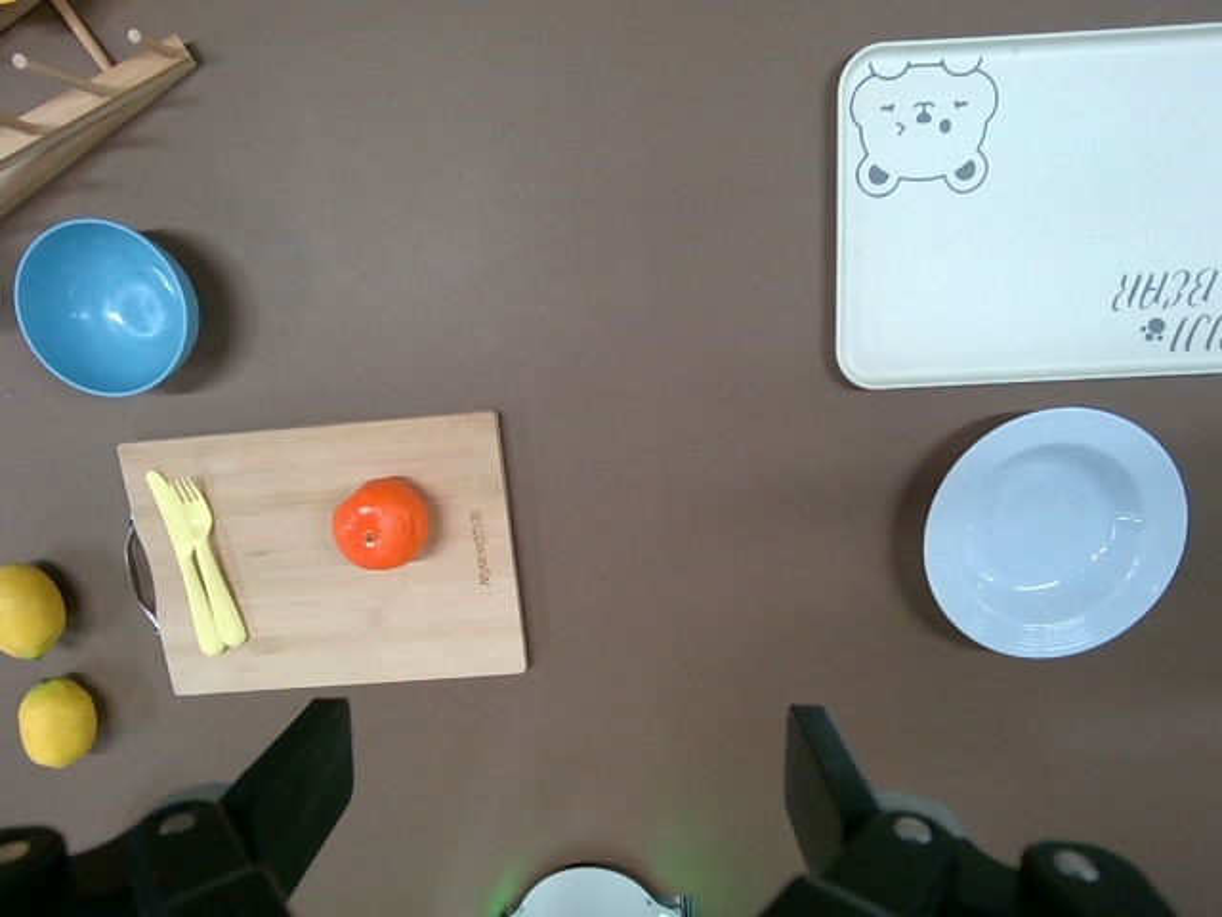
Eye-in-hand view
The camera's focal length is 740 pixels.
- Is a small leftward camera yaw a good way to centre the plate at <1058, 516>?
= no
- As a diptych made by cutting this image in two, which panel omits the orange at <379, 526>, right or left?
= right
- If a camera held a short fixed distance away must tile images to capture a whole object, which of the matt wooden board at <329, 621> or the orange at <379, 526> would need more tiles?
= the matt wooden board
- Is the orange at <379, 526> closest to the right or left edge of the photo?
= left
